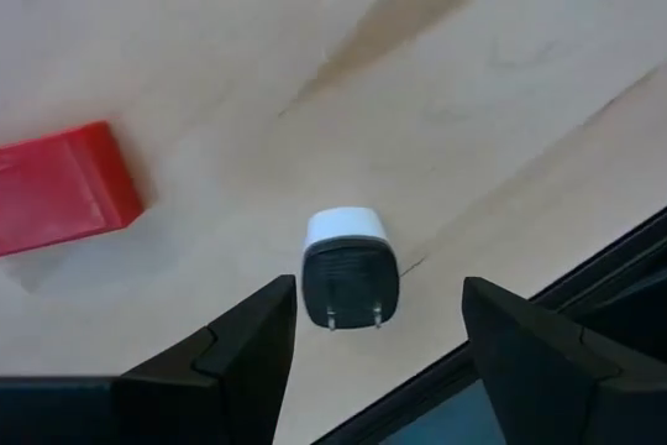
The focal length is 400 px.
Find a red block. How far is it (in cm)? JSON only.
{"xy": [35, 192], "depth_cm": 12.4}
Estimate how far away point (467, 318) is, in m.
0.097
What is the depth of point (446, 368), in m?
0.178
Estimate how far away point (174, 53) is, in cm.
12.5
